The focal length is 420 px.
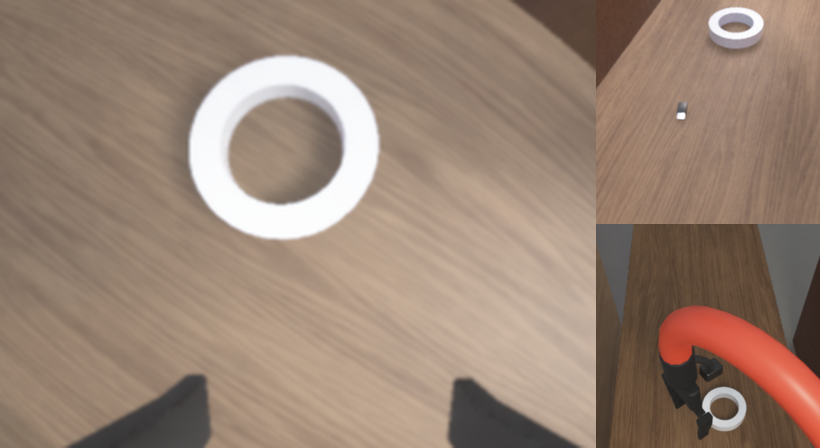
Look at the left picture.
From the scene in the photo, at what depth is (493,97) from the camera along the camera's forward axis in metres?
0.269

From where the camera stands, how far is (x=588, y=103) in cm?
26.6

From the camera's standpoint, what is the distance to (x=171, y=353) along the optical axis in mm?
269

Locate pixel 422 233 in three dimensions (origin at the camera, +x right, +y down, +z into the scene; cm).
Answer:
(8.1, 0.6, 26.6)

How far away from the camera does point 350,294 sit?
266 millimetres

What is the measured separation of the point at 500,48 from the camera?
0.887 feet

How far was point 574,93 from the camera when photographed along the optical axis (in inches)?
10.50

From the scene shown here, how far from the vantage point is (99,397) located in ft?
0.883

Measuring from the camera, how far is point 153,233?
0.273 meters

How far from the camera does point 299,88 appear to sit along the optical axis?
0.255 m
